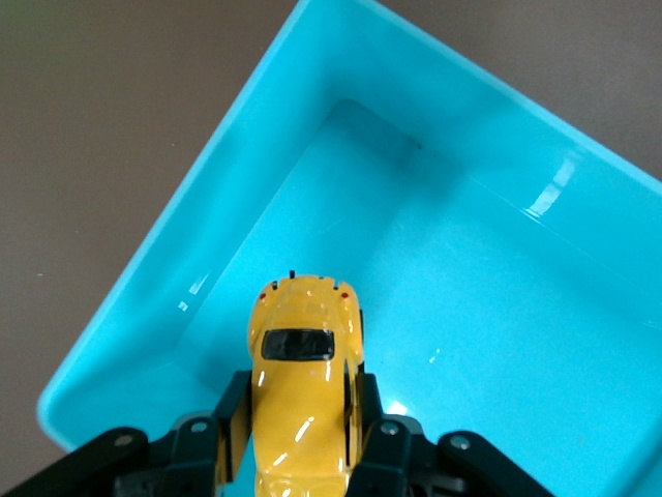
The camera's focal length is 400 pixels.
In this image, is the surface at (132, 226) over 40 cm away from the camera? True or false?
false
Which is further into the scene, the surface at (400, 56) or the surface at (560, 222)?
the surface at (560, 222)
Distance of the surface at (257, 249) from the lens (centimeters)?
approx. 27.6 cm
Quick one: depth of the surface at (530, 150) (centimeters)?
approx. 19.9 cm
